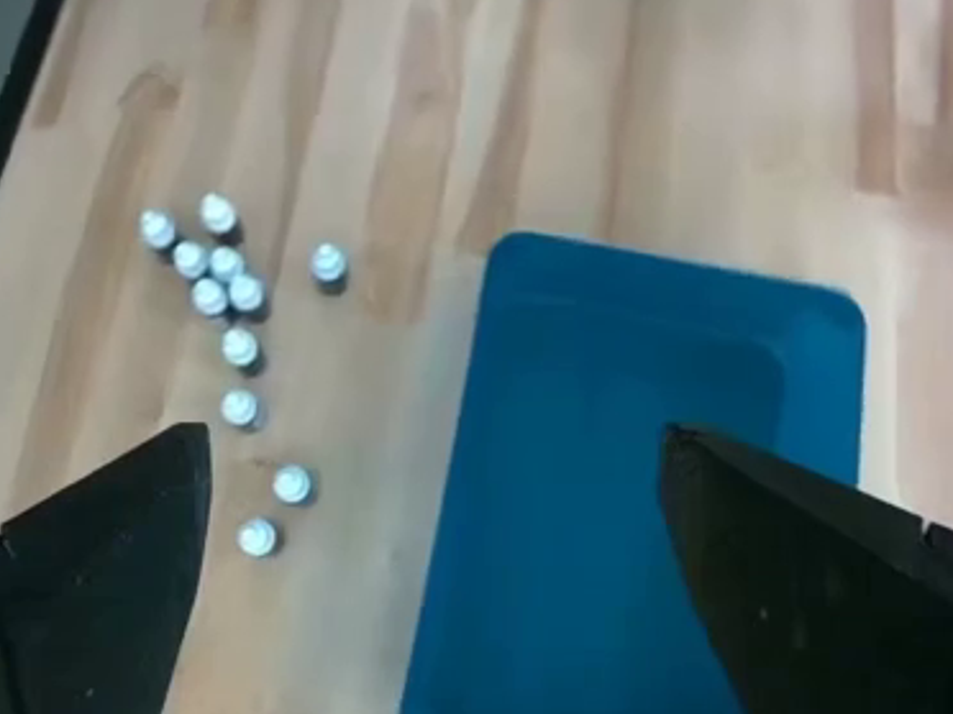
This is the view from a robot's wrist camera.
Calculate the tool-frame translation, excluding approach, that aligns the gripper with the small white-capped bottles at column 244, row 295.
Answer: The sideways and vertical offset from the gripper's axis to the small white-capped bottles at column 244, row 295 is 3.2 in left and 3.4 in down.
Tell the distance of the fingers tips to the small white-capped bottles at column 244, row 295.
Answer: Around 13.8 in to the small white-capped bottles at column 244, row 295.
